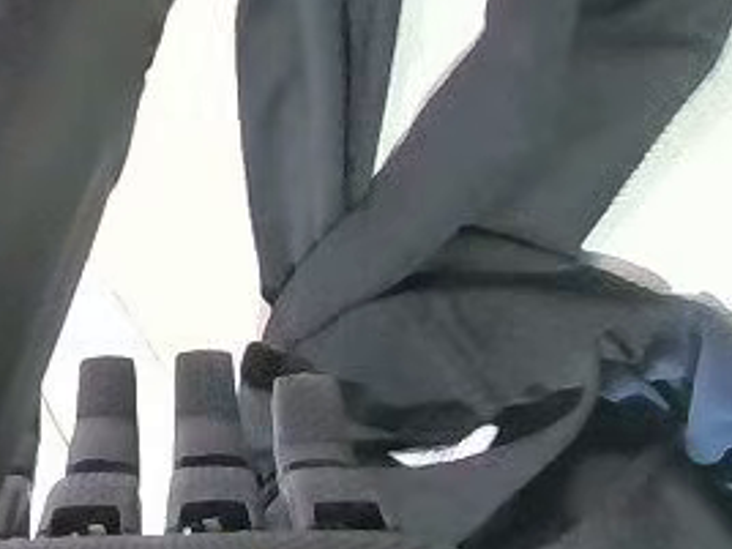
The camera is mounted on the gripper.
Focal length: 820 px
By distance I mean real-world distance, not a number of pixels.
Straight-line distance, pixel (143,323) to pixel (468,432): 35.9 cm.
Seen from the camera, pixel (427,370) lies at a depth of 41.8 cm.
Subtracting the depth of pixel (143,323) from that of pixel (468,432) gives -27.6 cm.
